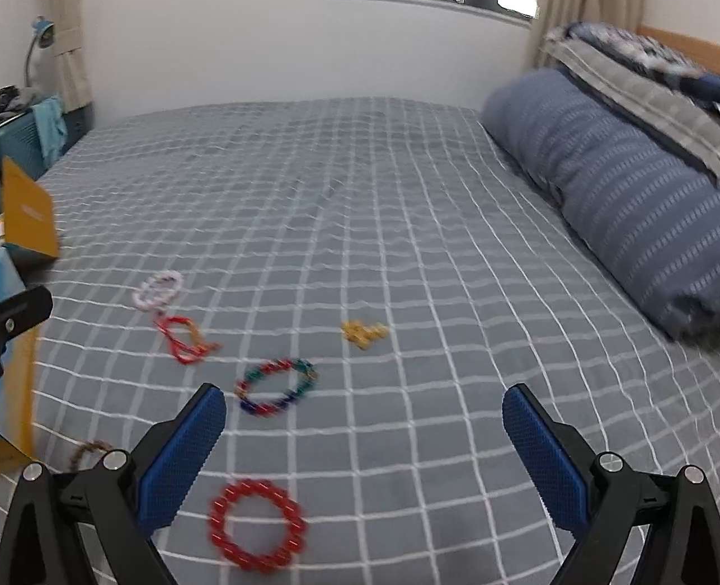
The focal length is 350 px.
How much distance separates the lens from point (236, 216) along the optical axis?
54.0 centimetres

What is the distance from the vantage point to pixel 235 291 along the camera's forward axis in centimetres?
39.2

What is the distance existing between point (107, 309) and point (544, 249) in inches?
25.46

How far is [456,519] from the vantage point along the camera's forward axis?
0.686ft

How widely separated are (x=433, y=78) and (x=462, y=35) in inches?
7.64

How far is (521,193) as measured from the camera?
2.268ft

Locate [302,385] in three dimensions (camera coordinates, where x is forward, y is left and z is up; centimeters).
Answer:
(29.3, 5.0, -8.2)

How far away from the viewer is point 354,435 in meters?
0.263

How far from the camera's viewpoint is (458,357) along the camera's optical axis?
0.326 metres

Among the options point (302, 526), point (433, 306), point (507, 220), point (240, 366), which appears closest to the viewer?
point (302, 526)

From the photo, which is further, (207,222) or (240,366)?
(207,222)

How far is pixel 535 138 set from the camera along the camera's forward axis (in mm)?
646

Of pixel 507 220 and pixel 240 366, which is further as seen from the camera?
pixel 507 220

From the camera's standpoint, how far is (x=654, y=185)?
1.102 ft

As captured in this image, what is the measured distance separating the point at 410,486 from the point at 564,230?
0.560m

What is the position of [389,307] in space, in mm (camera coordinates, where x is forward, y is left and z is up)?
(381, -32, -17)

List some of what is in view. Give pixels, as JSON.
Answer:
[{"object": "multicolour bead bracelet", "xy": [275, 386]}, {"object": "red cord bracelet", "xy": [186, 341]}, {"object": "red bead bracelet", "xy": [256, 527]}, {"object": "pink bead bracelet", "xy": [158, 287]}]

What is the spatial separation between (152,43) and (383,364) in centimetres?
133.3
